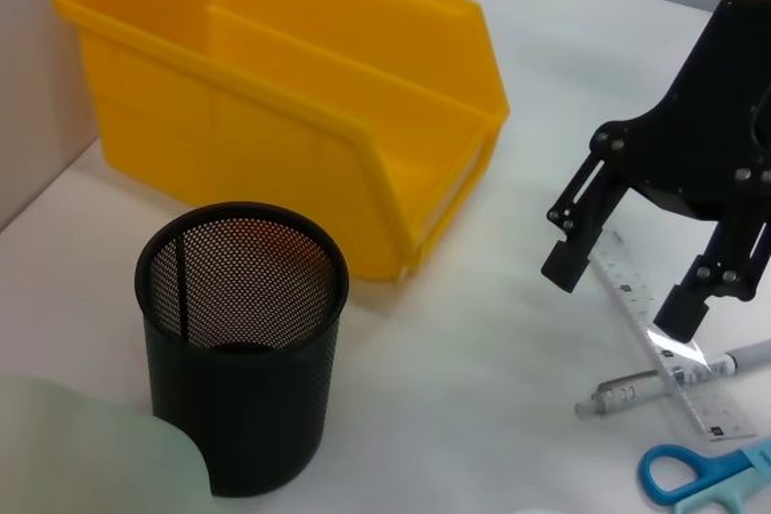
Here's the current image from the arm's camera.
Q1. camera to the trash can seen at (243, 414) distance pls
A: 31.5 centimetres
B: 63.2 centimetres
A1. A

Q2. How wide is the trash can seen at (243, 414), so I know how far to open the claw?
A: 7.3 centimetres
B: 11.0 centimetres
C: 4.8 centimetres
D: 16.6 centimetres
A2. A

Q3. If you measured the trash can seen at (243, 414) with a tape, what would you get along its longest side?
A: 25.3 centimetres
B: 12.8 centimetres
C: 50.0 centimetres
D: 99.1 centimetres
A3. B

